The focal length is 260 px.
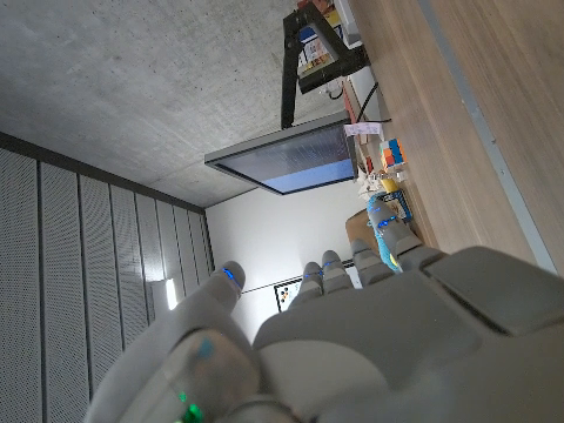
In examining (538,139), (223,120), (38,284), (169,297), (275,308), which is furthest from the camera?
(275,308)

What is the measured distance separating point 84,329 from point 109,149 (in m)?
0.94

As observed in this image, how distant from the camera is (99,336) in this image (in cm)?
136.9

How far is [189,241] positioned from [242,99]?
4.463 ft

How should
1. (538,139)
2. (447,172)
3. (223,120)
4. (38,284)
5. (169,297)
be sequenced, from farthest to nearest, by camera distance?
1. (169,297)
2. (223,120)
3. (38,284)
4. (447,172)
5. (538,139)

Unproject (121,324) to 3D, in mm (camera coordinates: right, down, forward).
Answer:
(-948, 617, 1505)

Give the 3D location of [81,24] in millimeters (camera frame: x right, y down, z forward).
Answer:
(-712, -610, 952)

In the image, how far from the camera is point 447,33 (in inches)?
10.07

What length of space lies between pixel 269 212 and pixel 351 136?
1846 millimetres

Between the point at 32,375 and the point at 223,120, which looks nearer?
the point at 32,375

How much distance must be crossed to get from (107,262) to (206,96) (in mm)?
1077

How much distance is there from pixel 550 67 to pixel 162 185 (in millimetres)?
2253

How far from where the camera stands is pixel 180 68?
1212mm

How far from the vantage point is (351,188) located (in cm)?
228.6

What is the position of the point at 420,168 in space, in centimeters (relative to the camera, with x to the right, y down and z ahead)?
(23.5, -6.6, 45.0)

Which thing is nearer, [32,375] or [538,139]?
[538,139]

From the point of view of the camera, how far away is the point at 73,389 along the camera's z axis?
3.863ft

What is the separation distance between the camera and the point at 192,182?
2.19 meters

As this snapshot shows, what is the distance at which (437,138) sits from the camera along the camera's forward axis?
0.34 meters

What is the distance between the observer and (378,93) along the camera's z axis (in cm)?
73.5

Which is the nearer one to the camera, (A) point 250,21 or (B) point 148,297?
(A) point 250,21

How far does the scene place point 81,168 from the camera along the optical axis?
5.268 ft

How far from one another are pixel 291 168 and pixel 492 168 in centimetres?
64.0
